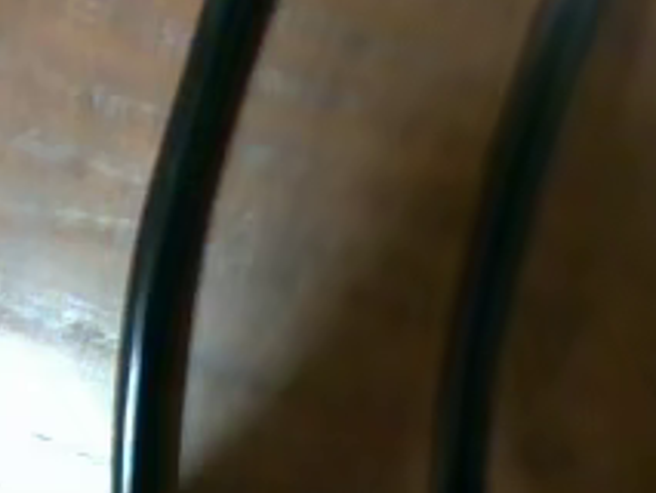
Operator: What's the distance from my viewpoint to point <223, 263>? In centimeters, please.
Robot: 9.9 cm
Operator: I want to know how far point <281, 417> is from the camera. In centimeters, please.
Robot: 10.1 cm
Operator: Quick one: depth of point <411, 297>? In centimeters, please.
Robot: 9.7 cm
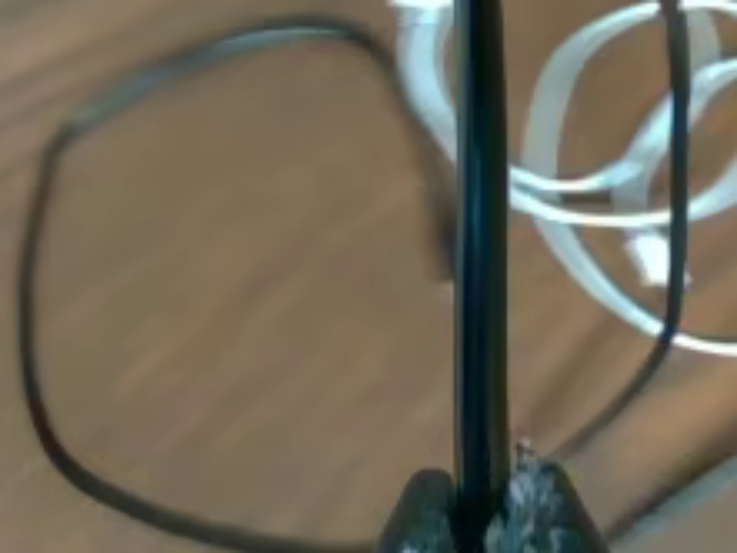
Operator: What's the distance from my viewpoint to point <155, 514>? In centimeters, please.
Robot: 38.5 cm
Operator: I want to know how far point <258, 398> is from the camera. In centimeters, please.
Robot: 38.2 cm
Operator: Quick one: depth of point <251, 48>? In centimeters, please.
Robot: 39.8 cm
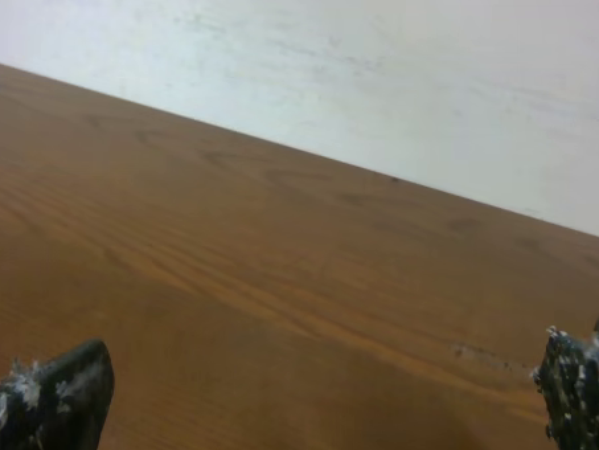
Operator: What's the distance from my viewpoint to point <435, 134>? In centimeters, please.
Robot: 56.9 cm
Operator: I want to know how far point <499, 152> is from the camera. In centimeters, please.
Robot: 55.2 cm
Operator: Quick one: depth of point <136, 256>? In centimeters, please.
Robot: 38.6 cm
